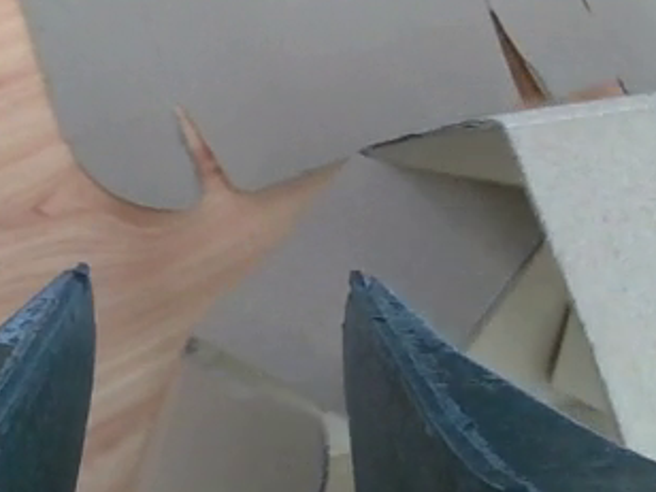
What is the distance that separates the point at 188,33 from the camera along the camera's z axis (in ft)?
1.531

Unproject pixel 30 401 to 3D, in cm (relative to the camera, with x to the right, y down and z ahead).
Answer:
(-3.1, 1.6, 9.4)

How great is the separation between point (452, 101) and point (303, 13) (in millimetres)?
92

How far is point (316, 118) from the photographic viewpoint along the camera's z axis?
1.566 feet

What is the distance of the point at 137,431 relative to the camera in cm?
43.3

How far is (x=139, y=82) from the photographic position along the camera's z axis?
1.499 feet

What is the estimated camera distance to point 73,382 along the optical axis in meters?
0.124

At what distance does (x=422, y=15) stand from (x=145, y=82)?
15.5 centimetres

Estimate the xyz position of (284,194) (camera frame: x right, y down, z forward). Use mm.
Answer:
(-23, -26, 469)

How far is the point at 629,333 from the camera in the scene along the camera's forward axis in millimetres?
139

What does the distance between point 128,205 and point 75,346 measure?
1.086 feet

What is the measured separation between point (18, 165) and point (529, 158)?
0.343 meters

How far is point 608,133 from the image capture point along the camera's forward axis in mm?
154

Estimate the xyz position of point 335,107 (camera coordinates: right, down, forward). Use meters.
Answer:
(0.003, -0.073, 0.481)

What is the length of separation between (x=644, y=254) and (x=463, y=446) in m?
0.072

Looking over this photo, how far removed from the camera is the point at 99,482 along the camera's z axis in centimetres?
42.7

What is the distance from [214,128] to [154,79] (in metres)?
0.039

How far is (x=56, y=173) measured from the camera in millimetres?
442
